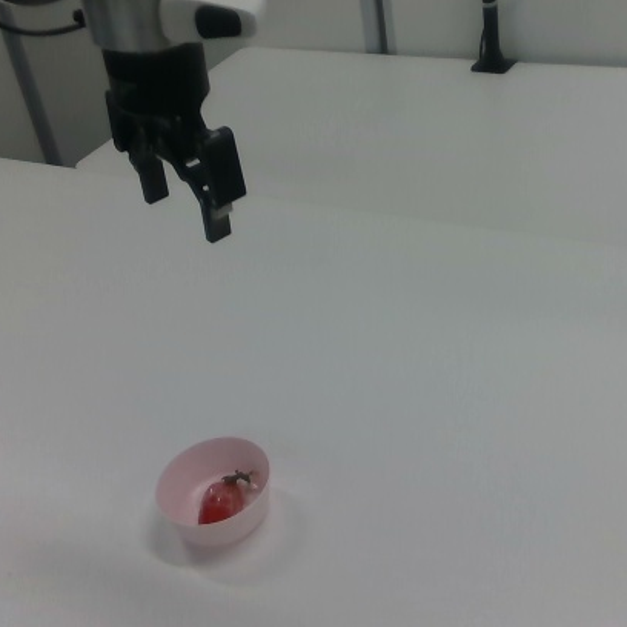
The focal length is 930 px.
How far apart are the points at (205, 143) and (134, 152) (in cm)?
11.1
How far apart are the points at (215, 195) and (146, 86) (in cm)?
9.6
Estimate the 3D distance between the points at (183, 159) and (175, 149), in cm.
1.0
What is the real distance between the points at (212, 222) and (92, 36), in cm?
17.1
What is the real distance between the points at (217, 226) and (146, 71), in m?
0.138
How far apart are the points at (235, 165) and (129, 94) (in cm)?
9.4
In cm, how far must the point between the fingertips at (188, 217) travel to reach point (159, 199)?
4.4
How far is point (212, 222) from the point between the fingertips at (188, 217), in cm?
5.4
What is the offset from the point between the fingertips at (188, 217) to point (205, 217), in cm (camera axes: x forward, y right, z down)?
-4.9, 2.3, 0.2
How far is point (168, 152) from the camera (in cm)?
73.3
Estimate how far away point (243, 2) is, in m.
0.664
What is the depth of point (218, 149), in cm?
70.6
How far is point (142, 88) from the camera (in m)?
0.691
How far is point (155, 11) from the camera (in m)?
0.653
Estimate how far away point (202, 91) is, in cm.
71.9
